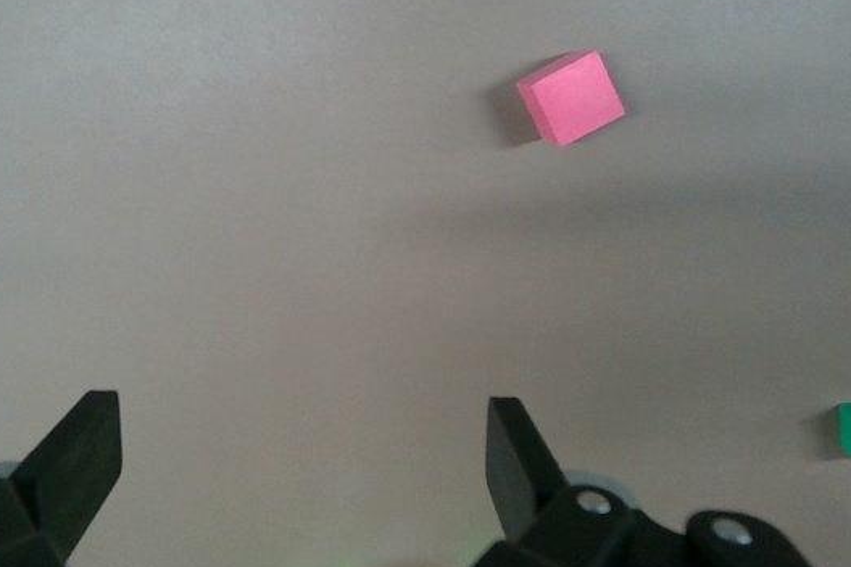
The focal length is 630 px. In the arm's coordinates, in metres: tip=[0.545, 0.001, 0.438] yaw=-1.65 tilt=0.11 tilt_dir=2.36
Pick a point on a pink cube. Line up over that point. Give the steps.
Pink cube: pixel (572, 100)
Spot straight below the gripper: (364, 182)
Error right in the image ≈ 0.176 m
Error up in the image ≈ 0.075 m
Image right, in the arm's axes = (cos(yaw), sin(yaw)) = (cos(-1.65), sin(-1.65)) = (-0.079, -0.997)
Image up, in the arm's axes = (-sin(yaw), cos(yaw)) = (0.997, -0.079)
Move = error right × image right + error up × image up = 0.176 × (-0.079, -0.997) + 0.075 × (0.997, -0.079) = (0.061, -0.181) m
Target = tip + move = (0.545, 0.001) + (0.061, -0.181) = (0.606, -0.180) m
Length of the move = √(0.061² + (-0.181)²) = 0.191 m
Lined up before moving (within 0.02 m)? 0.191 ≥ 0.02, so no
